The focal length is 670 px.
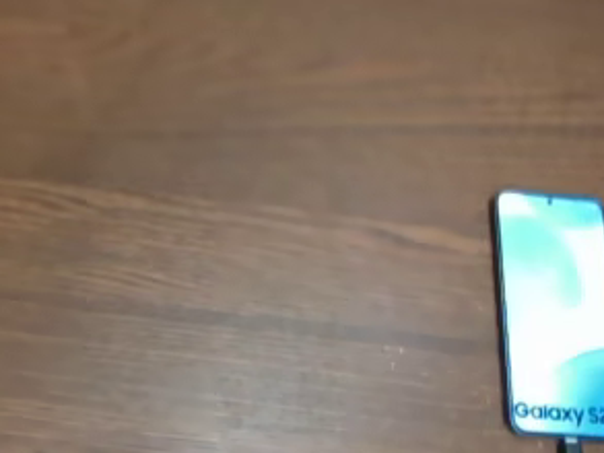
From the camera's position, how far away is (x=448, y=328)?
0.427 meters

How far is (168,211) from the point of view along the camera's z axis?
41.9 centimetres

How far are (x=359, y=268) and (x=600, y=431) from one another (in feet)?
0.561

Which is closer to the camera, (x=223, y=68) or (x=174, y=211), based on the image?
(x=174, y=211)

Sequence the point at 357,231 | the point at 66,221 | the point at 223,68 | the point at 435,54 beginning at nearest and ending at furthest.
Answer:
the point at 66,221 < the point at 357,231 < the point at 223,68 < the point at 435,54

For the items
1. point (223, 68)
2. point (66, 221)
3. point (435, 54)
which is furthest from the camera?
point (435, 54)

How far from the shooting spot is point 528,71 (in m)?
0.522

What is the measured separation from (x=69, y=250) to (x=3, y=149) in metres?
0.083

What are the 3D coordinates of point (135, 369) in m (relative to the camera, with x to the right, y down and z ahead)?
(-0.097, 0.083, 0.376)

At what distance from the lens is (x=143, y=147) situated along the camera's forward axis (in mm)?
434

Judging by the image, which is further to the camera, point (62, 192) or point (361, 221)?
point (361, 221)

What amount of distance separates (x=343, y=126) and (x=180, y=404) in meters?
0.218

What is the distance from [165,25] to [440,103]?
0.201 metres

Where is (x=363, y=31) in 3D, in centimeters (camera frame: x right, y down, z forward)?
(4.3, -14.1, 50.7)

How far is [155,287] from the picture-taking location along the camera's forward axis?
1.306ft

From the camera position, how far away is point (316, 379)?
1.302ft

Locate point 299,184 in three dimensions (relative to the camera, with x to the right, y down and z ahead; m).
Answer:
(-0.003, -0.027, 0.446)

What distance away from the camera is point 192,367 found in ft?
1.259

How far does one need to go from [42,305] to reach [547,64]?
39.9 centimetres

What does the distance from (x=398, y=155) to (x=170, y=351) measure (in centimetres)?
20.5

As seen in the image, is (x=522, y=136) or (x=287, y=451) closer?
(x=287, y=451)

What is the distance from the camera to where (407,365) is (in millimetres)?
412

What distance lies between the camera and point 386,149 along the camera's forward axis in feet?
1.543
